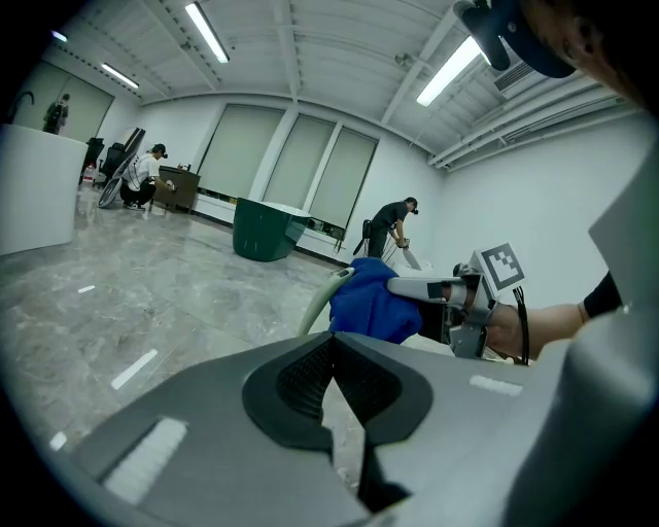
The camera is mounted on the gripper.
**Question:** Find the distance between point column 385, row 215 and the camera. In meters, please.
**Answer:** Roughly 2.083 m

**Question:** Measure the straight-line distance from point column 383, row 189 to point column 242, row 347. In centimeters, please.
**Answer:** Roughly 296.7 cm

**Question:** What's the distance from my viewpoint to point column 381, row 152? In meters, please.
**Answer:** Roughly 2.527 m

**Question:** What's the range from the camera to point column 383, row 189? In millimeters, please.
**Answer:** Roughly 2634 mm

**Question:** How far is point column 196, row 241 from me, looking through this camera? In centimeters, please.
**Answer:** Roughly 120.6 cm

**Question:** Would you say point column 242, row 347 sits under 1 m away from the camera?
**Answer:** Yes

